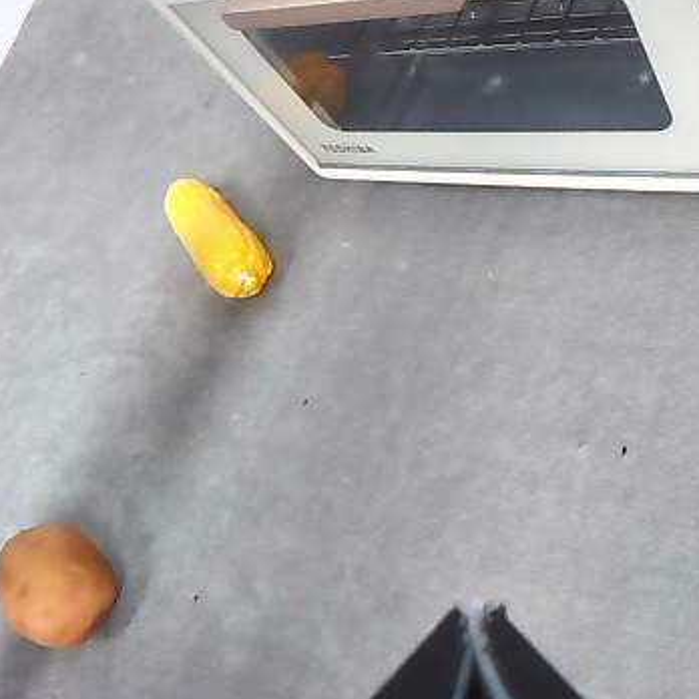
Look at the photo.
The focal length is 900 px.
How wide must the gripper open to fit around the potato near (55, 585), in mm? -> 80 mm
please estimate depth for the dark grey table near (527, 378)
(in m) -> 0.51 m
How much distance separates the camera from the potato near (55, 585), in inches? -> 21 in
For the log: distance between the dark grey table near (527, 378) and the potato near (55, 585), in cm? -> 31 cm
